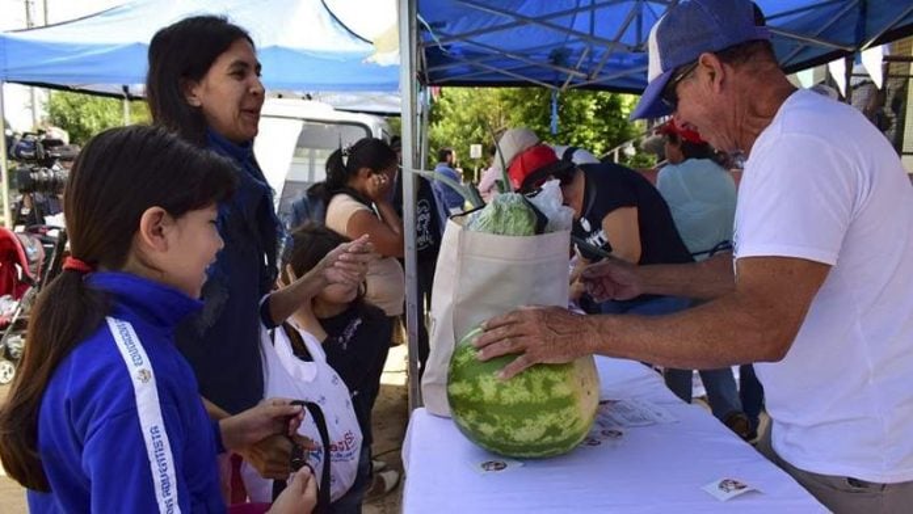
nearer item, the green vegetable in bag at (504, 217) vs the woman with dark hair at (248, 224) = The green vegetable in bag.
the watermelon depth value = 154 centimeters.
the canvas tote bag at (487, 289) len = 35 centimeters.
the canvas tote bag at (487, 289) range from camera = 165 centimeters.
